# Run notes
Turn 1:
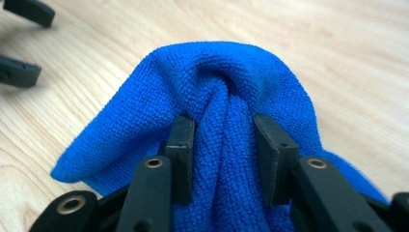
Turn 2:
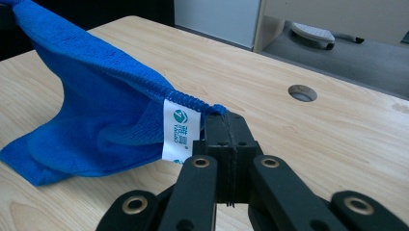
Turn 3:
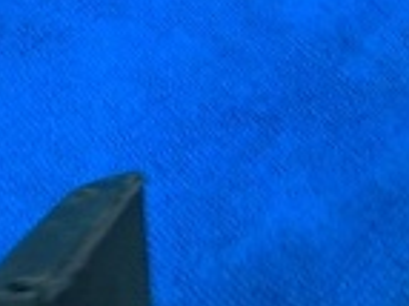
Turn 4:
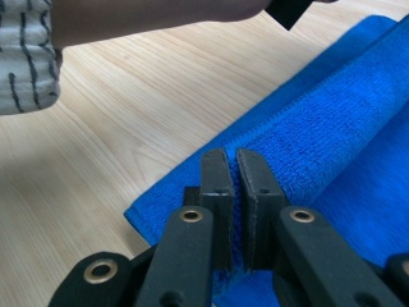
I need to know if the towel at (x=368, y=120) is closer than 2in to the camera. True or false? false
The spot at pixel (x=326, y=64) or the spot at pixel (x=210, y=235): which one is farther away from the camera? the spot at pixel (x=326, y=64)
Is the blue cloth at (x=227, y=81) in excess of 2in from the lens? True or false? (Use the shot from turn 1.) true
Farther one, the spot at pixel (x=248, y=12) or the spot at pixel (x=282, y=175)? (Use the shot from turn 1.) the spot at pixel (x=248, y=12)
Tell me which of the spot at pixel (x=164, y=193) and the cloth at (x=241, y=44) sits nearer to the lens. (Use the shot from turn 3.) the spot at pixel (x=164, y=193)
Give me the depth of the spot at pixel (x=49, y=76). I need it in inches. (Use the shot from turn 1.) 7.6in
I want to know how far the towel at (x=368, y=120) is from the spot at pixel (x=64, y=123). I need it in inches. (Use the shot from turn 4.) 8.7in
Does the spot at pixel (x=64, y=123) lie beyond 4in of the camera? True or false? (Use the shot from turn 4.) true
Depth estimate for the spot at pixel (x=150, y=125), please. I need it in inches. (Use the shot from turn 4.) 8.8in
